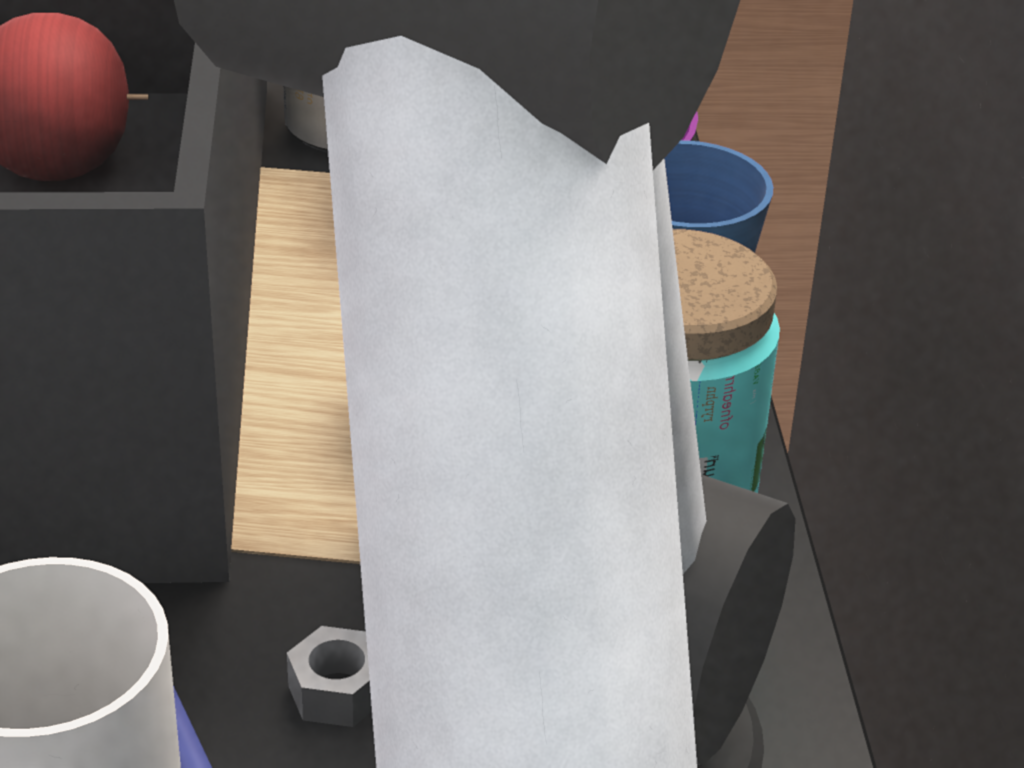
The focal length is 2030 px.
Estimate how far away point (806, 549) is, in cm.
81.7
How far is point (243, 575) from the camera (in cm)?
79.4
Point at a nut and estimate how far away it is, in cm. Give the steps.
Position in the image: (326, 692)
Opposite edges: (324, 626), (332, 723)
Size in pixels = sqrt((332 - 324)^2 + (723 - 626)^2) = 97 px
True size: about 3.7 cm
Depth = focal length * true size / size in pixels = 2030 * 3.7 / 97 = 77.4 cm
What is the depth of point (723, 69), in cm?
301.7
